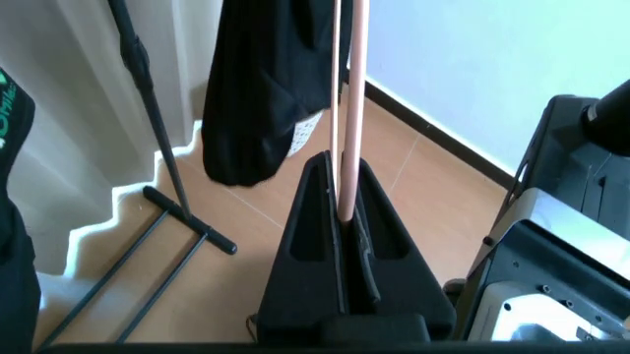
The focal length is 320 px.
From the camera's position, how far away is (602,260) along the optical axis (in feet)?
1.136

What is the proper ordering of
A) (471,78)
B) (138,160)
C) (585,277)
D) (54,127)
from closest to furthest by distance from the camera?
(585,277) < (54,127) < (138,160) < (471,78)

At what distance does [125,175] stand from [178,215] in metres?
0.212

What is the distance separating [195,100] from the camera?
117.4 centimetres

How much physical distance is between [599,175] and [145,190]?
3.878 ft

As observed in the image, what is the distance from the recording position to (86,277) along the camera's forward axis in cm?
97.6

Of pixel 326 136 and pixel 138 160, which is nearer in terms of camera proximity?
pixel 138 160

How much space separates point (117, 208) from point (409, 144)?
124.4 centimetres

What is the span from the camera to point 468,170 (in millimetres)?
1548

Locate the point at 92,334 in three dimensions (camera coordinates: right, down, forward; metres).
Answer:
(-0.633, 0.456, 0.916)

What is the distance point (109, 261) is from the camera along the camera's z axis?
101.3 cm

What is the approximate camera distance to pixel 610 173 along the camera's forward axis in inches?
16.08

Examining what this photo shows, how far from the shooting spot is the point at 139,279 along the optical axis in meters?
1.009

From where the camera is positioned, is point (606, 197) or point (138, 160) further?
point (138, 160)

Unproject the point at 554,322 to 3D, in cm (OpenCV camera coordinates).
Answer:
(24.2, 14.6, 31.9)

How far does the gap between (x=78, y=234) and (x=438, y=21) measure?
1.430 m

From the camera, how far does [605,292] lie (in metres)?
0.344

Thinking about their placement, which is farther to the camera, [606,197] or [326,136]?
[326,136]

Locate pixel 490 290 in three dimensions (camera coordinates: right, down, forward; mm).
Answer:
(186, 120, 335)

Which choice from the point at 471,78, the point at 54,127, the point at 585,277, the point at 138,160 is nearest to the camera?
the point at 585,277

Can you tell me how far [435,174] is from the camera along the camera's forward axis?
4.886 ft

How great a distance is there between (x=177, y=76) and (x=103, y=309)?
0.721m

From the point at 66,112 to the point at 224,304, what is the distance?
0.694 meters
